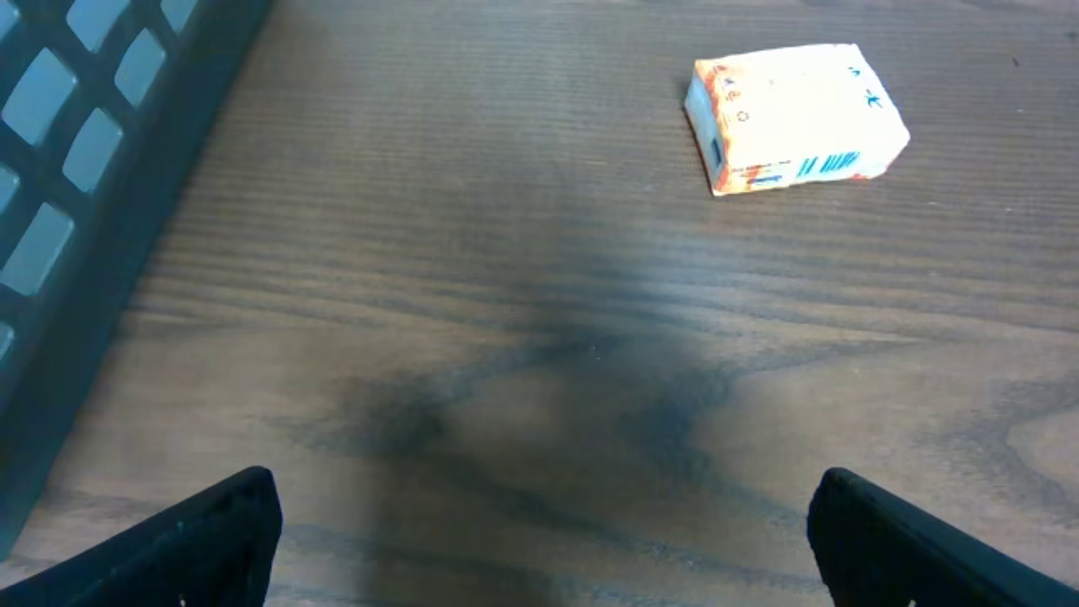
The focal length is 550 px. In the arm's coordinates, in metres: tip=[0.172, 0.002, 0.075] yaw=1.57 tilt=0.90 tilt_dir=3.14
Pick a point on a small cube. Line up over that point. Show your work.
Small cube: pixel (796, 120)
Spot straight below the gripper: (538, 527)
Gap right in the picture ≈ 0.097 m
Gap up in the picture ≈ 0.143 m
Picture right, in the arm's axes = (cos(yaw), sin(yaw)) = (cos(1.57), sin(1.57)) = (0.001, 1.000)
Picture up, in the arm's axes = (-sin(yaw), cos(yaw)) = (-1.000, 0.001)
Move = gap right × picture right + gap up × picture up = 0.097 × (0.001, 1.000) + 0.143 × (-1.000, 0.001) = (-0.143, 0.097) m
New position = tip + move = (0.172, 0.002) + (-0.143, 0.097) = (0.029, 0.099) m
Length of the move = √((-0.143)² + 0.097²) = 0.173 m
Already lined up (within 0.02 m)? 0.173 ≥ 0.02, so no
